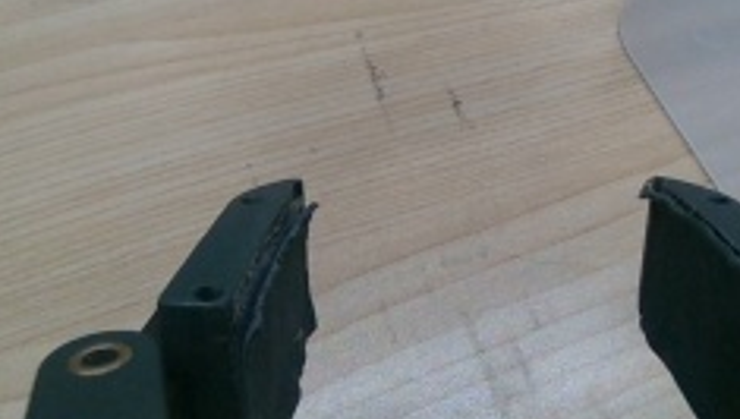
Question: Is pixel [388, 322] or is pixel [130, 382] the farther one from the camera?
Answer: Pixel [388, 322].

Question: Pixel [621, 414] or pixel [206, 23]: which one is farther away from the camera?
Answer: Pixel [206, 23].

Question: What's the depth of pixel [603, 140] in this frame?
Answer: Approx. 7.6 inches.

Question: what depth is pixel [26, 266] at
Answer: Approx. 7.4 inches.

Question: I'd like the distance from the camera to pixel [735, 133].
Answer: Approx. 6.6 inches.

